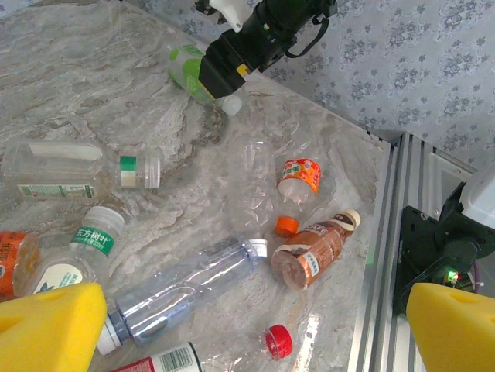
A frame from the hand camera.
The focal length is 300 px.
Viewed upside down, would the loose red cap @ (278,341) look lower in the photo than the orange cap @ (286,226)?
A: yes B: no
B
If a level laser beam moves upward across the image from its bottom, which of the loose red cap @ (278,341) or the orange cap @ (286,226) does it cross first?
A: the orange cap B: the loose red cap
B
